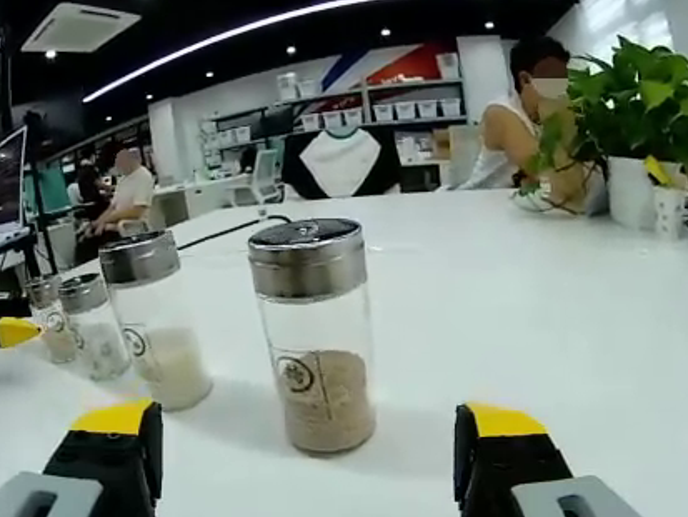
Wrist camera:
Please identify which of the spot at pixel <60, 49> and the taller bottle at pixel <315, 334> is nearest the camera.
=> the taller bottle at pixel <315, 334>
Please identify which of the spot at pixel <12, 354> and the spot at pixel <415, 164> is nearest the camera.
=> the spot at pixel <12, 354>
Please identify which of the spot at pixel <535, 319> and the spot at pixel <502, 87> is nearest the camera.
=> the spot at pixel <535, 319>
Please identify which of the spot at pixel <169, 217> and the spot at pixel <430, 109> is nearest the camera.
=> the spot at pixel <169, 217>
